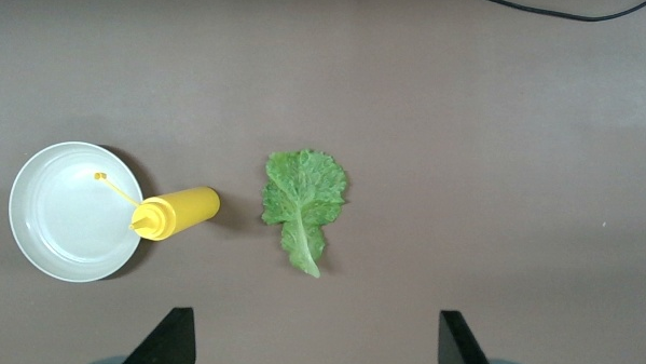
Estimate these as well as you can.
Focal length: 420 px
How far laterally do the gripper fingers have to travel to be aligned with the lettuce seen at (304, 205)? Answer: Maybe 4.3 centimeters left.
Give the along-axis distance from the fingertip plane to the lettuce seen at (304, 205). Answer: Approx. 39.5 centimeters.
